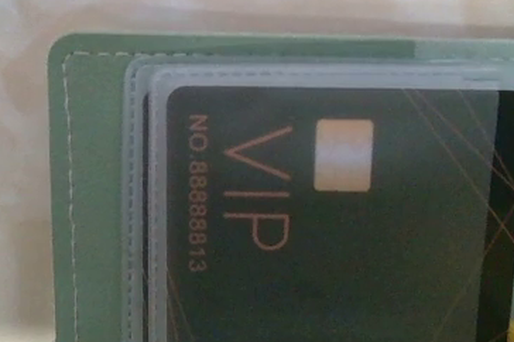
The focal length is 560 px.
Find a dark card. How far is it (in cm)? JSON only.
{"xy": [343, 221], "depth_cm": 8.4}
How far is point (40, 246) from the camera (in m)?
0.102
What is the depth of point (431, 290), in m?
0.086
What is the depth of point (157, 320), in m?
0.088
